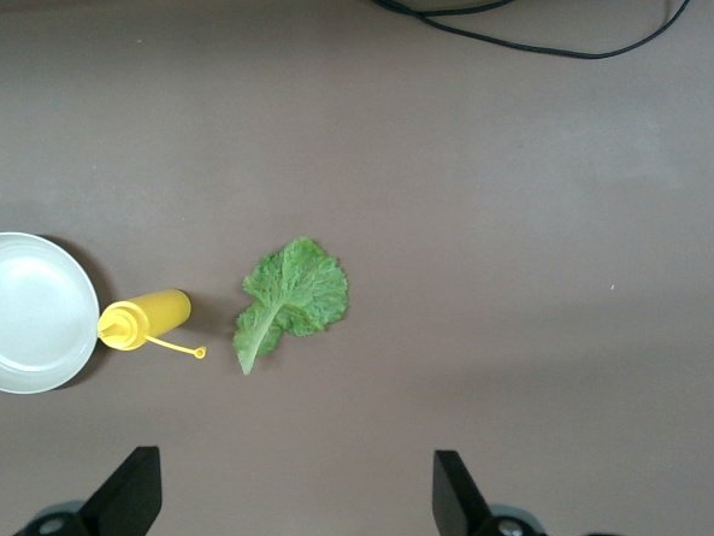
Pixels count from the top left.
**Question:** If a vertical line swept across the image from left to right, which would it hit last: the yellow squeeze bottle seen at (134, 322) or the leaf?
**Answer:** the leaf

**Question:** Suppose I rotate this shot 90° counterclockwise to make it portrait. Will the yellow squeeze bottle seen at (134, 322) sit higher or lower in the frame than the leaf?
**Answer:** lower

